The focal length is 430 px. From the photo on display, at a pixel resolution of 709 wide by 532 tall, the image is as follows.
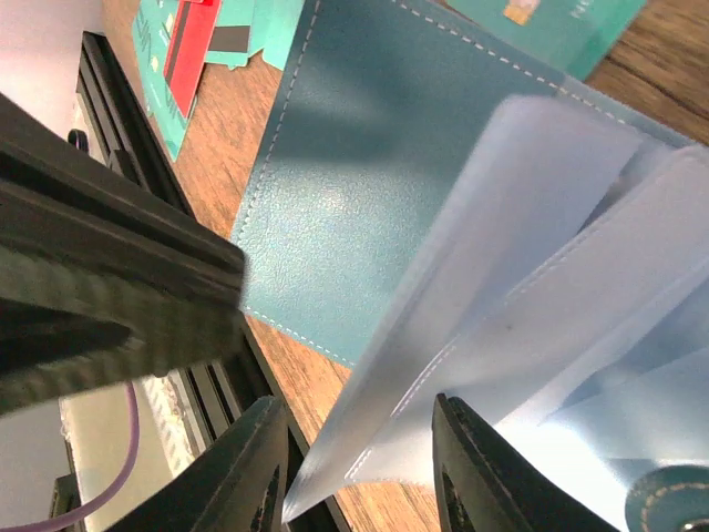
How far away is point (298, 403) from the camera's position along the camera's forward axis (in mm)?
199

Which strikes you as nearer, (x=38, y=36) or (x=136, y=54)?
(x=136, y=54)

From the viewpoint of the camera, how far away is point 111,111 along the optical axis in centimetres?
40.7

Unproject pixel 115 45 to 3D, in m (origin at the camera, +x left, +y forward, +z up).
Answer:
(0.212, 0.384, 0.197)

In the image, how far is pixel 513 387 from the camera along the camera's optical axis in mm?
89

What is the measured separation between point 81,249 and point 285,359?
6.30 inches

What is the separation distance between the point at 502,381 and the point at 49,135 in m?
0.089

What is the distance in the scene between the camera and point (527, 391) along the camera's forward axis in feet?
0.296

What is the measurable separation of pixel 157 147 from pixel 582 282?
1.225 feet

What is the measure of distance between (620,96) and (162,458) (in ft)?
1.190

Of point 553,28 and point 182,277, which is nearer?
point 182,277

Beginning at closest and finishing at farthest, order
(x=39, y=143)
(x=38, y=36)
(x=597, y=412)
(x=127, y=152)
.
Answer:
(x=39, y=143) → (x=597, y=412) → (x=127, y=152) → (x=38, y=36)

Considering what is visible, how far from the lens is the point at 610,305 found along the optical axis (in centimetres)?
8.1

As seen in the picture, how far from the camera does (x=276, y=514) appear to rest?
8.8cm

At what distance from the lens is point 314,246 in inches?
4.87

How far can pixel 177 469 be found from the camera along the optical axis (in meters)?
0.305

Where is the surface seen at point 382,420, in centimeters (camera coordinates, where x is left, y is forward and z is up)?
(-0.7, 9.4, -3.4)
